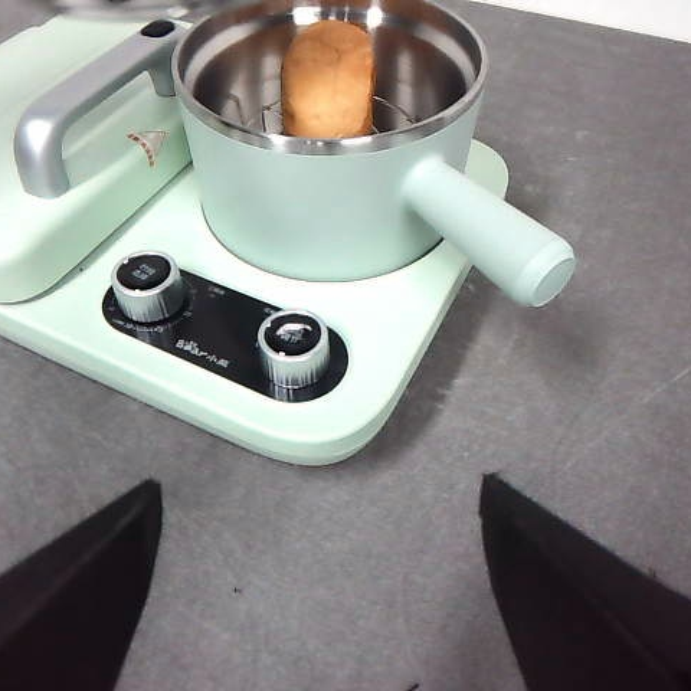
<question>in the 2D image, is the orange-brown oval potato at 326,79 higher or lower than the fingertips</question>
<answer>Higher.</answer>
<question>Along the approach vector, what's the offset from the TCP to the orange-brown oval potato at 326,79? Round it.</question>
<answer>24cm.</answer>
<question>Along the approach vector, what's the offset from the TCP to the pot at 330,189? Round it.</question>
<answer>20cm.</answer>
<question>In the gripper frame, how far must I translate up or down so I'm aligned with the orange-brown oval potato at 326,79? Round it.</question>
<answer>8cm up.</answer>
